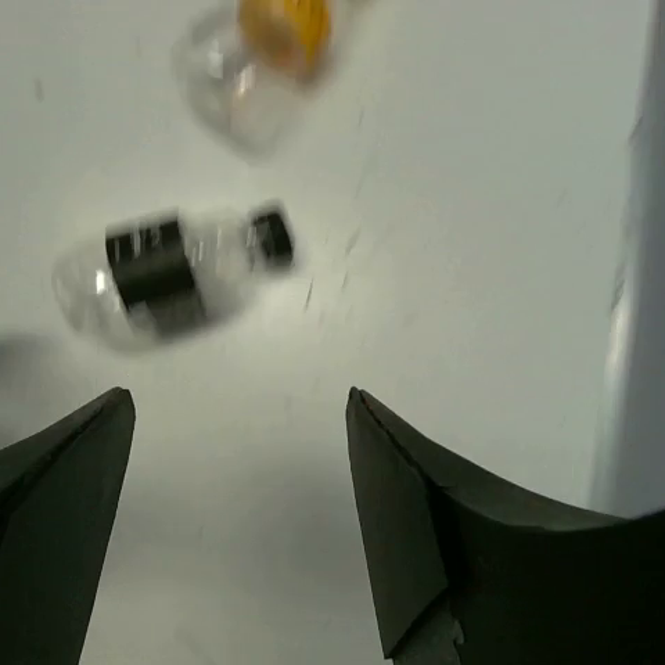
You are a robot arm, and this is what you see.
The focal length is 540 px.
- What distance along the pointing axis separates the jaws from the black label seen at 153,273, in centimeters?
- 14 cm
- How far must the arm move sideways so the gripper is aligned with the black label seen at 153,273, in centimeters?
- Left by 5 cm
